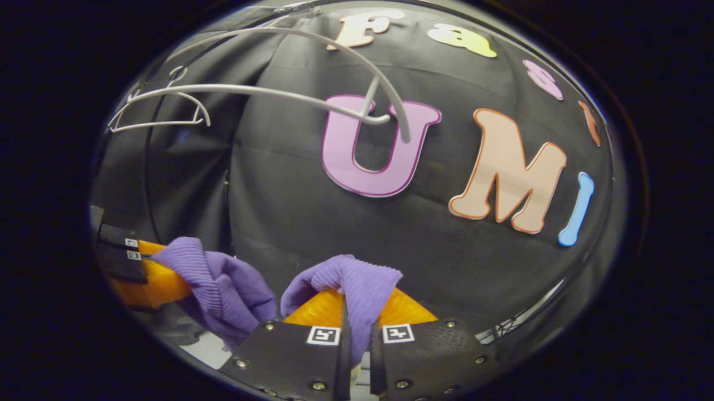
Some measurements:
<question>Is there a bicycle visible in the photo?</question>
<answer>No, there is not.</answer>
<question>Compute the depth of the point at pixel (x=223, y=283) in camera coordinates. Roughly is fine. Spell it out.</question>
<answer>ten centimetres</answer>
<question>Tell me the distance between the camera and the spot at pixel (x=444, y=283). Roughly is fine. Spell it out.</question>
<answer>forty-five centimetres</answer>
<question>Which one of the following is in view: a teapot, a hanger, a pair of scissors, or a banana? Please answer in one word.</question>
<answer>Hanger</answer>
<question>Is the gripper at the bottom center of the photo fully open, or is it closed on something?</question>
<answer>Closed on purple fabric.</answer>
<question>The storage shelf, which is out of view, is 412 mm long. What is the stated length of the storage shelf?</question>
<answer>412 mm</answer>
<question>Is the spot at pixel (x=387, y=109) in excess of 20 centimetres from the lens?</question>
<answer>yes</answer>
